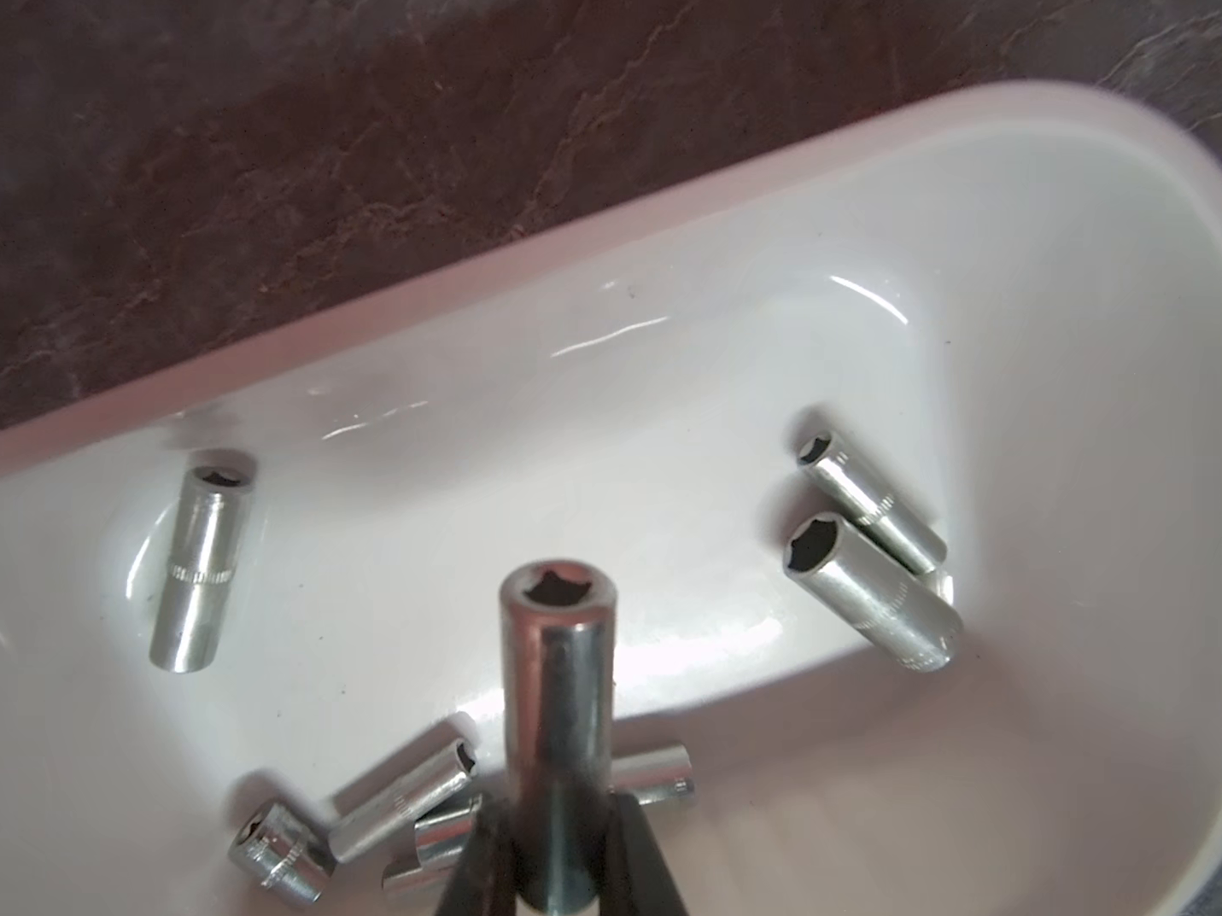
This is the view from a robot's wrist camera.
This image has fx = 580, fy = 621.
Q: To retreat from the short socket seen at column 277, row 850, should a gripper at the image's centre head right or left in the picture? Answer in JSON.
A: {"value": "right"}
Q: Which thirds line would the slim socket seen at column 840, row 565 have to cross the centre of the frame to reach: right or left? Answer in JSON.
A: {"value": "left"}
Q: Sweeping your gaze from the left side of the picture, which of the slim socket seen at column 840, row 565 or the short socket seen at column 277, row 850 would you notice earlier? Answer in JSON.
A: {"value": "the short socket"}
